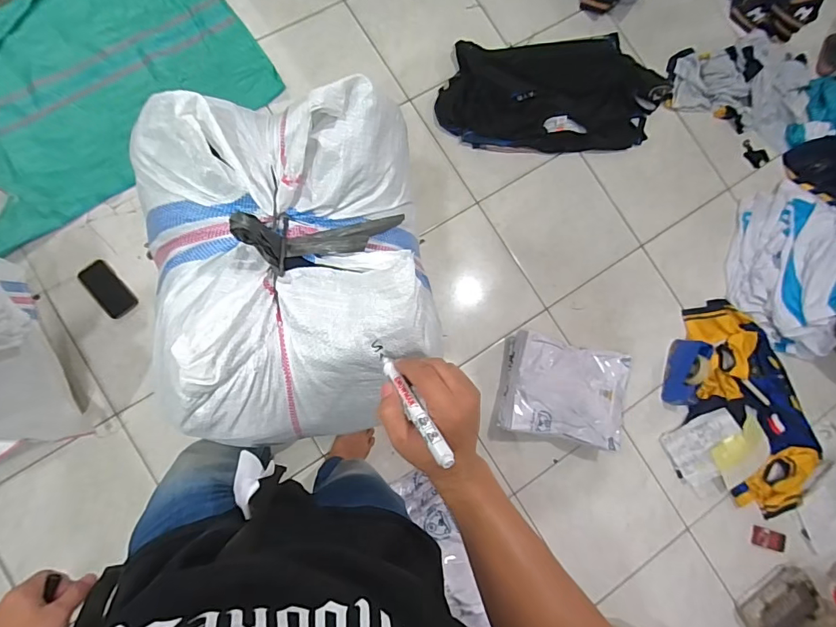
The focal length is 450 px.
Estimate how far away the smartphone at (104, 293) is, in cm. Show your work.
Edges: (87, 265), (128, 313)
True size across the view ≈ 17.6 cm
Apparent size = √((128 - 87)² + (313 - 265)²) = 63 px
Distance from the camera = focal length · true size / apparent size = 450 · 17.6 / 63 = 125.7 cm
